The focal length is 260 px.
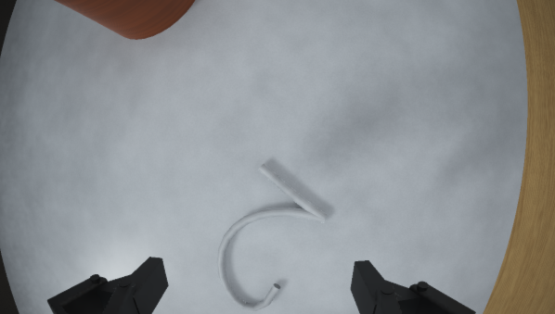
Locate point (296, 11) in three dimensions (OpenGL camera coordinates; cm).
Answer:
(1.2, 9.3, -15.1)

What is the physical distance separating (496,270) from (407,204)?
0.109m

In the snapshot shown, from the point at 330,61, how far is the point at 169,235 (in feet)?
0.508

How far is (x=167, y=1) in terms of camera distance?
135 millimetres

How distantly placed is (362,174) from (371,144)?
0.063ft

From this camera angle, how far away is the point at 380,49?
147 millimetres

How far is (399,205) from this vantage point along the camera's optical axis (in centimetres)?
15.0

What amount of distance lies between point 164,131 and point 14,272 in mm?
316

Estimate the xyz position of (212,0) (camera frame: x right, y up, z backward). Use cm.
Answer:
(-4.5, 10.8, -15.5)

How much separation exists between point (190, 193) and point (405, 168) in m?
0.136

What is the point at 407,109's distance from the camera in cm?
14.7

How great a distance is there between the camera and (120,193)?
0.551 ft

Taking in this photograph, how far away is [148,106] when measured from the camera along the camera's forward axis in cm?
16.3

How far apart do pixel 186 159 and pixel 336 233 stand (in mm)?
105

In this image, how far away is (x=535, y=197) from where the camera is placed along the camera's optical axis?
836 mm

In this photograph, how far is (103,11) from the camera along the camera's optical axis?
11.2 cm

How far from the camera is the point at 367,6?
0.480ft

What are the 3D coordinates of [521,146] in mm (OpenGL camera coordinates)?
(182, 12, -138)
